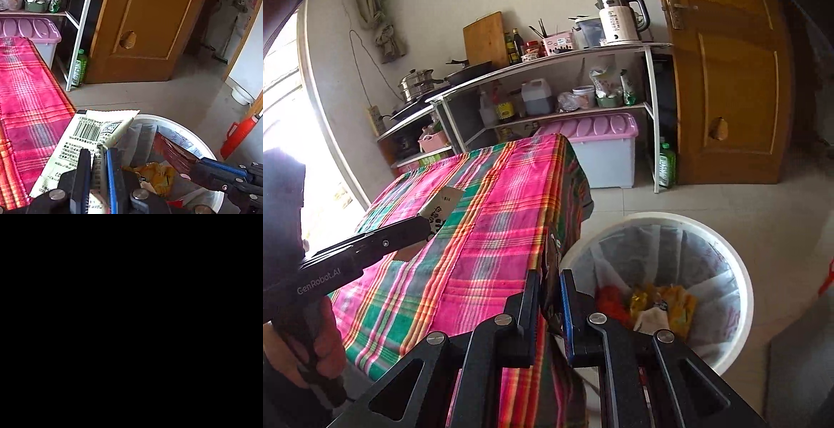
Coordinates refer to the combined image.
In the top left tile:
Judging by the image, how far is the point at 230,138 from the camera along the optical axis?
3.735 feet

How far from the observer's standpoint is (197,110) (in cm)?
158.2

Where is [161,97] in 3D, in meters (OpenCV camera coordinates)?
(0.229, -0.071, 1.525)

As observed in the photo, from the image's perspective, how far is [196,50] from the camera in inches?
116.01

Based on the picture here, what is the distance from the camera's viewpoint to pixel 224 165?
0.586 feet

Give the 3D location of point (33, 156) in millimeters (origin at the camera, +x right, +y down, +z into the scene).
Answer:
(-108, 57, 206)

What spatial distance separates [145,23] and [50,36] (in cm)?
60.2

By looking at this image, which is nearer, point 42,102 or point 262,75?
point 42,102

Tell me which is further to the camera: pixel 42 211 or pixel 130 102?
pixel 130 102

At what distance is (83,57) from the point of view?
1130 mm

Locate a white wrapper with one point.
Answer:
(87, 136)

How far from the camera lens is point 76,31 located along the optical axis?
105.0 centimetres

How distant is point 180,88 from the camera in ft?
5.867

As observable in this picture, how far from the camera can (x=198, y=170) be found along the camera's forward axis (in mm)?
175

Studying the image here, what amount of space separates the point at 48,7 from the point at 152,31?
69.1cm

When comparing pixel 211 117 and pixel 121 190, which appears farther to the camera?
pixel 211 117

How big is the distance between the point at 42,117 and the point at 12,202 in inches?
5.15

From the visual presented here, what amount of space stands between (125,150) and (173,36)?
121.3 centimetres
